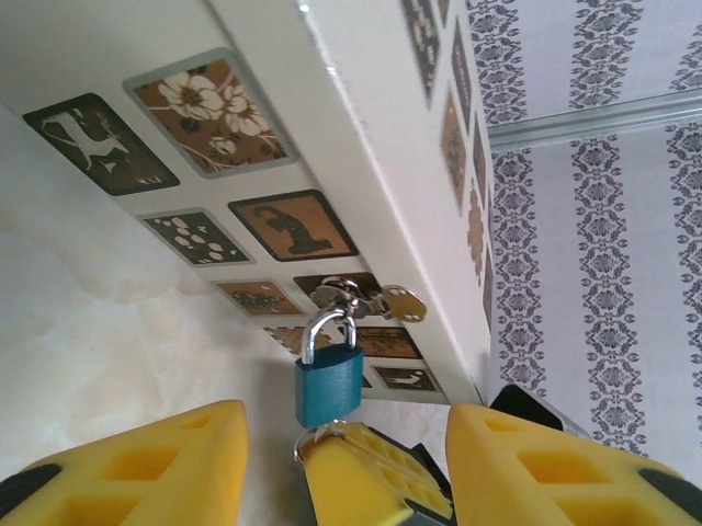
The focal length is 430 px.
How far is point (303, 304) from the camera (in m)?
0.158
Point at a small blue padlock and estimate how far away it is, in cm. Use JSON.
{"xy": [327, 375], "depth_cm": 14.4}
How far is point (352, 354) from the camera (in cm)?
14.9
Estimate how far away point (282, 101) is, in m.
0.082
